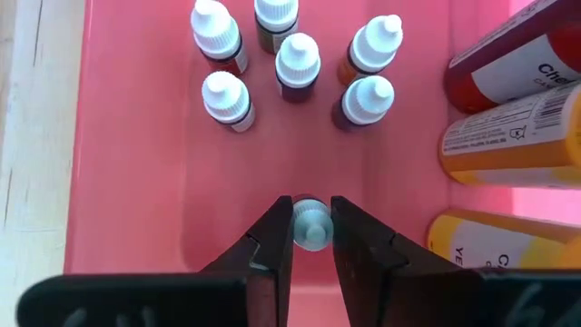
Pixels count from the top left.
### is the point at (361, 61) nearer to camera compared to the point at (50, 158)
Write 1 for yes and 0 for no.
1

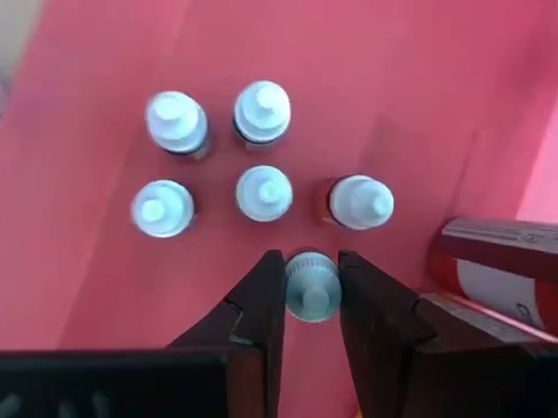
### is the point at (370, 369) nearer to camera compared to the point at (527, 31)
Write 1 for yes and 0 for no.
1

